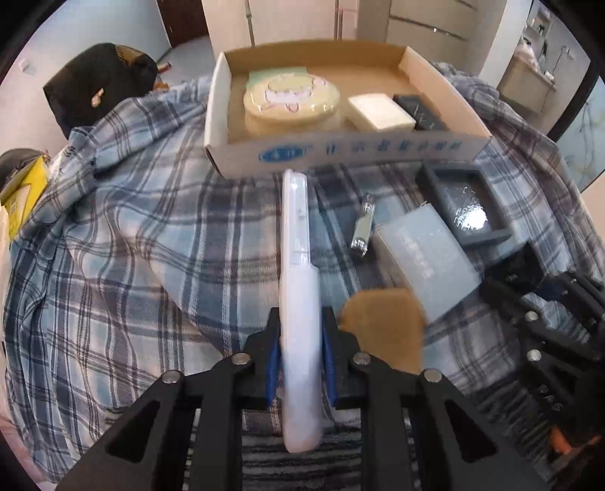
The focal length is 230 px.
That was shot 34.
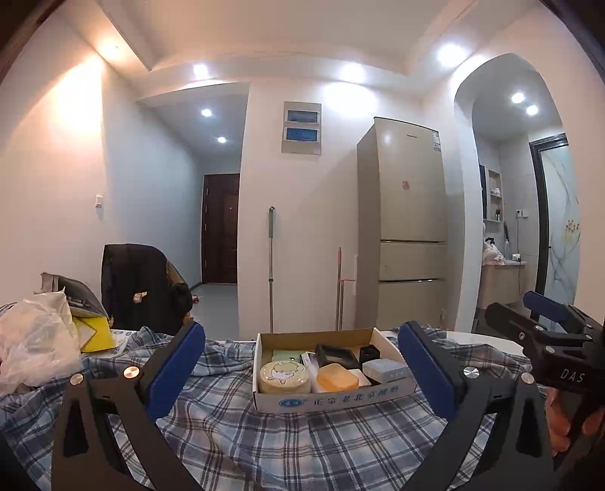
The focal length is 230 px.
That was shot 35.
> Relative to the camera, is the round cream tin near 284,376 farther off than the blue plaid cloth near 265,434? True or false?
True
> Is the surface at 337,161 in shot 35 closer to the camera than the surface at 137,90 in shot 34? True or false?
False
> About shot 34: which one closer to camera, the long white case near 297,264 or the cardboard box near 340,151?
long white case
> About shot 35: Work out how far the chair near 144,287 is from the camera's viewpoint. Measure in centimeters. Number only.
120.2
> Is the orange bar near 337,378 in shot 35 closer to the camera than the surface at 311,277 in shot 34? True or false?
False
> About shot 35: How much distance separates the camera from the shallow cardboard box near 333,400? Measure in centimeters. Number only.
26.0
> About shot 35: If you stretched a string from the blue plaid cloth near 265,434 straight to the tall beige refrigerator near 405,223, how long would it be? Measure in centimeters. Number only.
137.8
